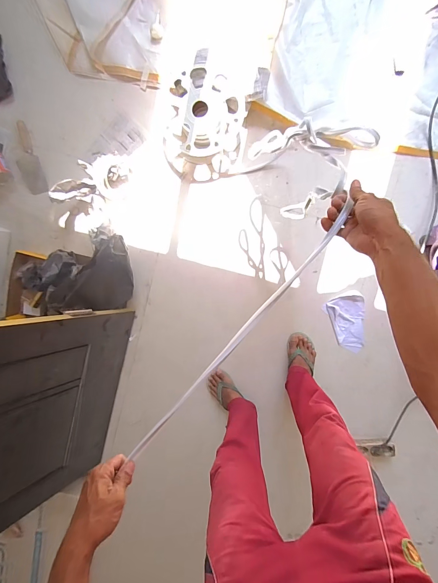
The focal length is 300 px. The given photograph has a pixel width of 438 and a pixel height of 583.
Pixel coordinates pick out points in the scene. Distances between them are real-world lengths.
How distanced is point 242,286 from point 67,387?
726mm

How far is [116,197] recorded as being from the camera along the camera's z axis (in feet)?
3.883

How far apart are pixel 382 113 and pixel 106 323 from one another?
50.08 inches

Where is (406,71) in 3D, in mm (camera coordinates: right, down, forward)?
(658, -773, 1059)

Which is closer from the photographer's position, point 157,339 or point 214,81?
point 214,81

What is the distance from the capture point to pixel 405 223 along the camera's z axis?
110.2 centimetres

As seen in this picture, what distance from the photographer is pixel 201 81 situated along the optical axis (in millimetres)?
1032

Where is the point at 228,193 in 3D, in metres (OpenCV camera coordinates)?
(0.036, -0.378, 1.162)

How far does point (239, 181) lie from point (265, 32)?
52.6cm

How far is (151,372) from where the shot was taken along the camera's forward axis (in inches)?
50.21

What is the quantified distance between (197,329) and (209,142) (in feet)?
2.292

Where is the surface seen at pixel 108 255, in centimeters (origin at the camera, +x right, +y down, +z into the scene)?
(-36.9, -12.0, 100.8)

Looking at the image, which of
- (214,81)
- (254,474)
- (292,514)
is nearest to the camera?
(254,474)

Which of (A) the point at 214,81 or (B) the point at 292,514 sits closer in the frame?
(A) the point at 214,81

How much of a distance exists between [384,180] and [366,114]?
0.247 meters

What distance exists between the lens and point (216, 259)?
1.195 metres

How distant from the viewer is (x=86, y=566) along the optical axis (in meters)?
0.407

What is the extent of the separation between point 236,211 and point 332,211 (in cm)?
67.9

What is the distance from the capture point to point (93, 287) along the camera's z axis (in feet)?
3.348

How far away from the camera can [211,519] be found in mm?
686

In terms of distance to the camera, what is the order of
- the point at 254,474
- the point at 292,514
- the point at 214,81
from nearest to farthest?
the point at 254,474, the point at 214,81, the point at 292,514

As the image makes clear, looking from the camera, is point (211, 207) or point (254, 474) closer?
point (254, 474)

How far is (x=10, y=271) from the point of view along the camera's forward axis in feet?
4.177
